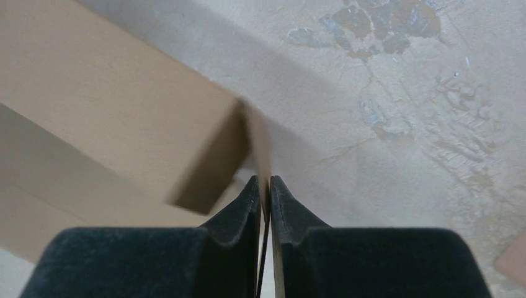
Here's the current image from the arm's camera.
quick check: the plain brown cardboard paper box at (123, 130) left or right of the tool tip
Left
